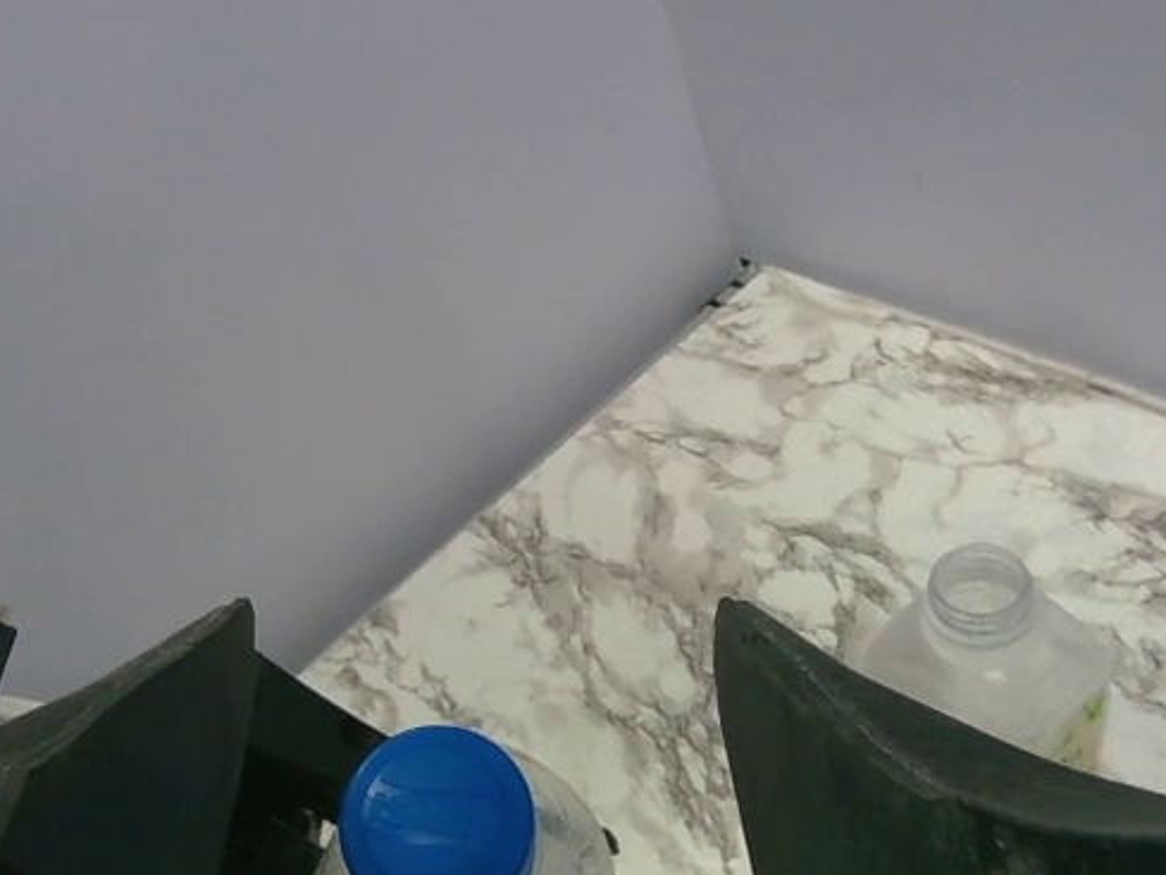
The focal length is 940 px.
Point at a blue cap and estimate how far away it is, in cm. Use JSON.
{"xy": [439, 816], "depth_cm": 13.7}
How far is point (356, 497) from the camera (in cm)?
77.2
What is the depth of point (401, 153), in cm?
66.5
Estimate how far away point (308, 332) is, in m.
0.684
